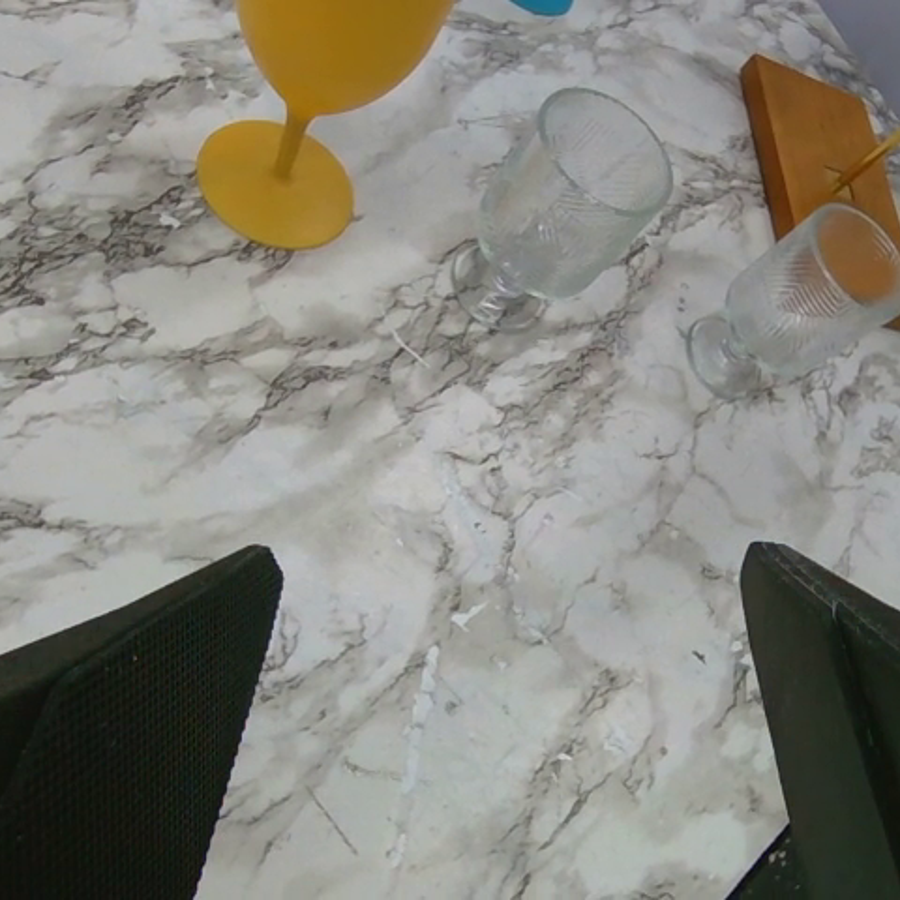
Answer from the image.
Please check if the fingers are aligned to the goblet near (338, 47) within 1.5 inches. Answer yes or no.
no
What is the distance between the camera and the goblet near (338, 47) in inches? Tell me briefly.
The depth of the goblet near (338, 47) is 11.2 inches.
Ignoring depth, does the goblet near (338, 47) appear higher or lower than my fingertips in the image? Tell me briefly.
The goblet near (338, 47) is higher in the image.
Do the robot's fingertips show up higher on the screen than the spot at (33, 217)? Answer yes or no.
No.
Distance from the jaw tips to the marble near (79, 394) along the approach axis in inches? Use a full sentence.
Depth-wise, along the approach, the marble near (79, 394) lies in front of the fingers by 5.8 inches.
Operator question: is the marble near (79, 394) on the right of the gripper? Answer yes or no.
no
